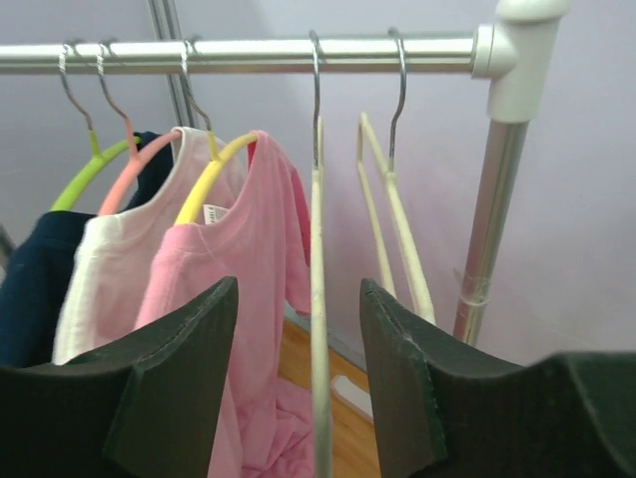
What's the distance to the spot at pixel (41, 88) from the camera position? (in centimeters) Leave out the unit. 56.8
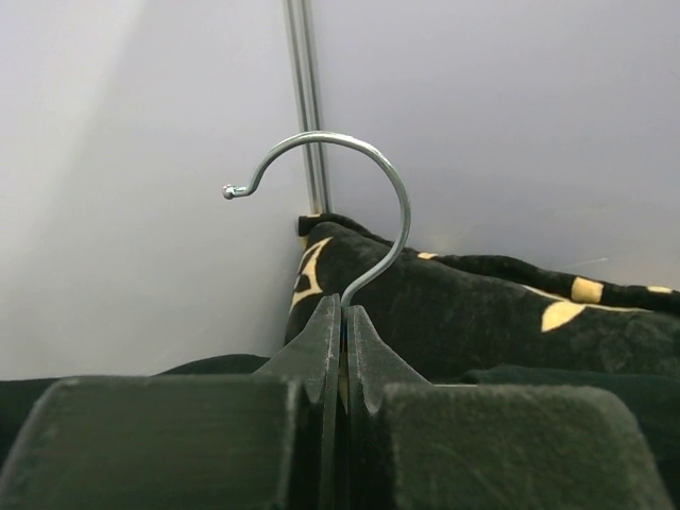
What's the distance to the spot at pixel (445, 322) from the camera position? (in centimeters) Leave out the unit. 51.3
